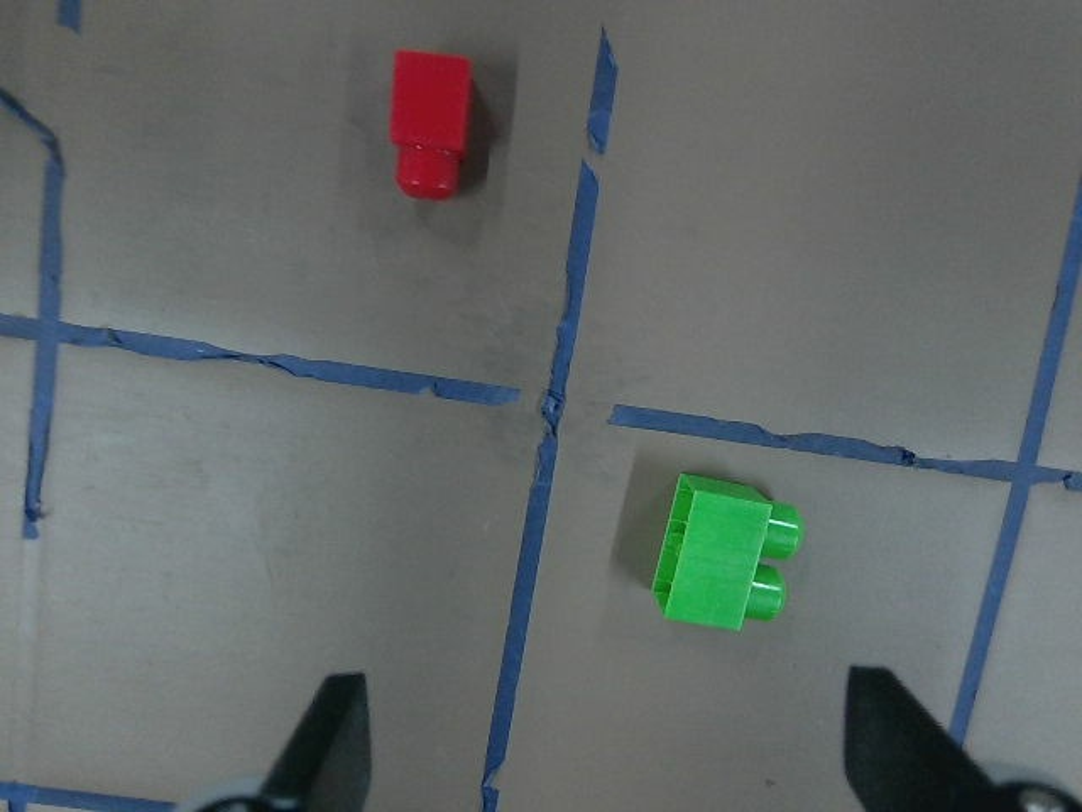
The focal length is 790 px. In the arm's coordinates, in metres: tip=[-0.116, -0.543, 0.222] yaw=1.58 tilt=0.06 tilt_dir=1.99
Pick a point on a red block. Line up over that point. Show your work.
Red block: pixel (430, 100)
Going straight down, the gripper lands at: (546, 483)
Gap right in the picture ≈ -0.045 m
Gap up in the picture ≈ 0.169 m
Picture right, in the arm's axes = (cos(yaw), sin(yaw)) = (cos(1.58), sin(1.58)) = (-0.009, 1.000)
Picture up, in the arm's axes = (-sin(yaw), cos(yaw)) = (-1.000, -0.009)
Move = gap right · picture right + gap up · picture up = -0.045 · (-0.009, 1.000) + 0.169 · (-1.000, -0.009) = (-0.169, -0.047) m
Goal = tip + move = (-0.116, -0.543) + (-0.169, -0.047) = (-0.285, -0.590) m
Length of the move = √((-0.169)² + (-0.047)²) = 0.175 m
Lined up already (within 0.02 m)? 0.175 ≥ 0.02, so no
